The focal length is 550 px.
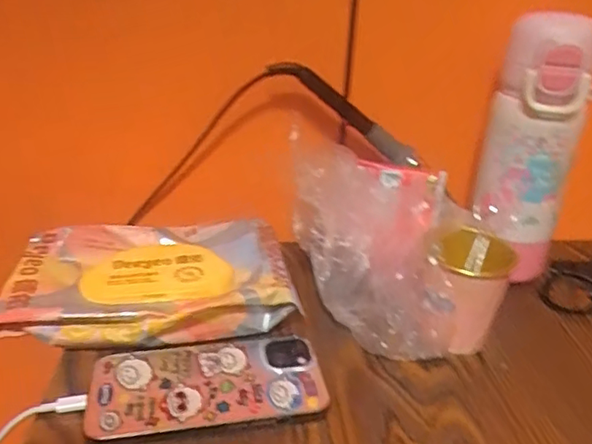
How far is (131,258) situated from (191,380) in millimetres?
138

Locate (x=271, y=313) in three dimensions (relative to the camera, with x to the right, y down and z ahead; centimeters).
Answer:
(-1.9, 6.9, 41.3)

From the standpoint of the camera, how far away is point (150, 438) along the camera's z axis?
32.9 cm

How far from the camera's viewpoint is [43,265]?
1.414ft

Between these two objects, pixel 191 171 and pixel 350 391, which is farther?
pixel 191 171

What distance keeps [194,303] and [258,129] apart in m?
0.20

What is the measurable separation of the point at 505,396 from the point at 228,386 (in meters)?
0.19

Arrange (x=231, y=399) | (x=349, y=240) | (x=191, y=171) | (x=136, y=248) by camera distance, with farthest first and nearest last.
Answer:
(x=191, y=171) → (x=136, y=248) → (x=349, y=240) → (x=231, y=399)

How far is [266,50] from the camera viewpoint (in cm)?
39.3

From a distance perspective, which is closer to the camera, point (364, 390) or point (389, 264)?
point (364, 390)

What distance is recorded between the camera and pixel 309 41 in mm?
450

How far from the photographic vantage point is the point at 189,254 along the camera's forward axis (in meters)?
0.45

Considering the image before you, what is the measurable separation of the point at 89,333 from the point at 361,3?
1.035 feet

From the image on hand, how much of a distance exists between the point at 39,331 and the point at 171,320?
0.312 ft

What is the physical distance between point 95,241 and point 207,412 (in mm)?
199

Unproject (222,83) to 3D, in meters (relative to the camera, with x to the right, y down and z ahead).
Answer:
(-0.054, -0.101, 0.404)

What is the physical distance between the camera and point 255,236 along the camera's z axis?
465mm

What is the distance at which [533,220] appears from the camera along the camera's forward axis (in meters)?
0.45

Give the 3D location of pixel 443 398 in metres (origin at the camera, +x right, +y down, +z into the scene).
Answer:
(0.098, 0.117, 0.366)

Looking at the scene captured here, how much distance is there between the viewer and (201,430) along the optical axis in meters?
0.33

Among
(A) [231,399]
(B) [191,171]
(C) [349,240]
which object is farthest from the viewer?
(B) [191,171]

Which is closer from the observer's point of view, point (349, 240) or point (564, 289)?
point (349, 240)

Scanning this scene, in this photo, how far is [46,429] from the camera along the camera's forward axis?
342mm
